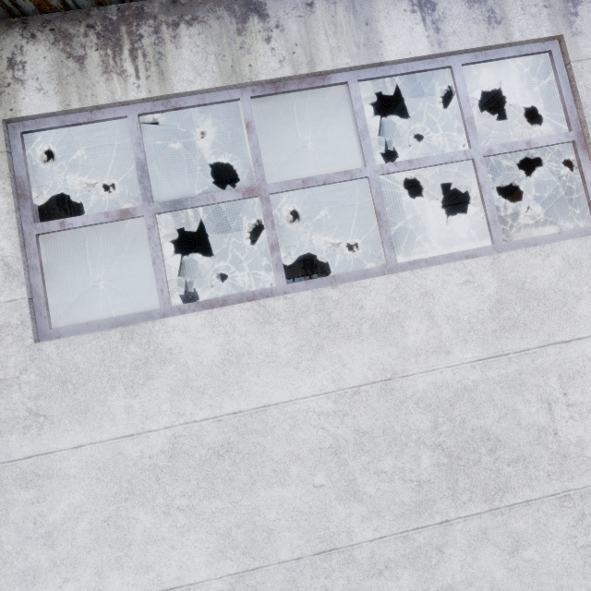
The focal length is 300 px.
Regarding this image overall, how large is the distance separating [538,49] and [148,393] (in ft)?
17.1

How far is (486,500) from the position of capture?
271cm

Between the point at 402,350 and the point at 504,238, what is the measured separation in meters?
17.2

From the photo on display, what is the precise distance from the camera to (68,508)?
2543 millimetres

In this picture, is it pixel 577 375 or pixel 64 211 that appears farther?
pixel 64 211

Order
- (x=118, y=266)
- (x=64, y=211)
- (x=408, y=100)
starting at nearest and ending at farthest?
(x=64, y=211), (x=408, y=100), (x=118, y=266)

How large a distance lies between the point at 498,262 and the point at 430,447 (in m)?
1.86

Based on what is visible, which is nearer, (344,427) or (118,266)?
(344,427)

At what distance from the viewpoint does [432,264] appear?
2.89 meters

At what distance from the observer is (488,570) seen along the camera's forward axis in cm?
266

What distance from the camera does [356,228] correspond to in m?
15.5

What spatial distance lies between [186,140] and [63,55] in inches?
110

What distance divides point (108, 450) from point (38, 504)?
0.72 meters

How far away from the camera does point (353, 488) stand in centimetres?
266

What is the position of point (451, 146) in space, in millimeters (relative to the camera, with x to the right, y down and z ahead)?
(4468, -4282, 8484)

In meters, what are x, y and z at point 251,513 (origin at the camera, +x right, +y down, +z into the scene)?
(-0.39, 1.93, 2.61)

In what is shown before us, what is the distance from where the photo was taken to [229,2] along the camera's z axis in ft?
9.57

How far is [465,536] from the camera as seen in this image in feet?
8.78

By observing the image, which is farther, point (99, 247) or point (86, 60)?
point (99, 247)

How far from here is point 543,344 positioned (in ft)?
9.27

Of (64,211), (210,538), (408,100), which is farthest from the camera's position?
(408,100)

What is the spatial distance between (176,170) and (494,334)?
6.78 metres

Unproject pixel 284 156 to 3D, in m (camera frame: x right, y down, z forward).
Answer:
(-0.25, -3.31, 7.03)
